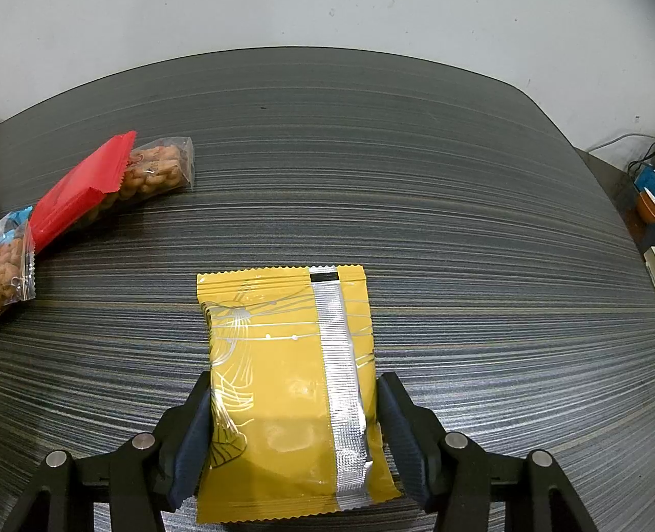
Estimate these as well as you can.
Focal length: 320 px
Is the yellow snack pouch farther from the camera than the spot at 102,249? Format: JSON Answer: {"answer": false}
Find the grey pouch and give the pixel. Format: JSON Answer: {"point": null}
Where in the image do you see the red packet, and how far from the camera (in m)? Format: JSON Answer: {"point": [80, 192], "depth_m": 0.133}
